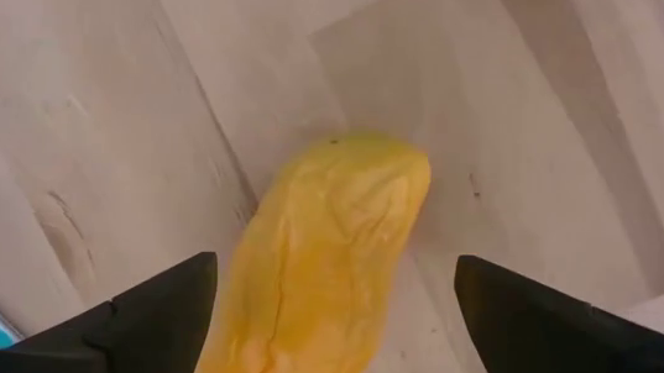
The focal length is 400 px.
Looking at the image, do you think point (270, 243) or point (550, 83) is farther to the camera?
point (550, 83)

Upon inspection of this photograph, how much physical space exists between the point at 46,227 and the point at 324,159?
130 mm

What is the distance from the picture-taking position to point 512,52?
158 mm

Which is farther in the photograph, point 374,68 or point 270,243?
point 374,68

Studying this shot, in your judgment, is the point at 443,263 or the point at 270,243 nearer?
the point at 270,243

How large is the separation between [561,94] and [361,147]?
0.276 feet

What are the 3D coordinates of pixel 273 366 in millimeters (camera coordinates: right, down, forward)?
(-18, 54, 117)

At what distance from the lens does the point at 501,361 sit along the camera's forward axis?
3.47 inches

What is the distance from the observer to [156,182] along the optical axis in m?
0.16

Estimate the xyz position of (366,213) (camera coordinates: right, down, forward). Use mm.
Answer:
(10, 8, 126)

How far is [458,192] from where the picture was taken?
0.534 ft

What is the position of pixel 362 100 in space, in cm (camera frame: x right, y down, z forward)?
(1.2, -3.4, 16.0)

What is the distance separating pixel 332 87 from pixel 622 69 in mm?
109

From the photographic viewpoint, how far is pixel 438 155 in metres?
0.16

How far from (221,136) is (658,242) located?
178 millimetres

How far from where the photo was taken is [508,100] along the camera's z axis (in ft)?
0.52

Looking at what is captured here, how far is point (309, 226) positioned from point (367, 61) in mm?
74

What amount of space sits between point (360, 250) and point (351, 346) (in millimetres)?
32

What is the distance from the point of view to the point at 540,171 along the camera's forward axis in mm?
162

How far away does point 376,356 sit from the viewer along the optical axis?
0.17 m

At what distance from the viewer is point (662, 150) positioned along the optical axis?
0.528 ft
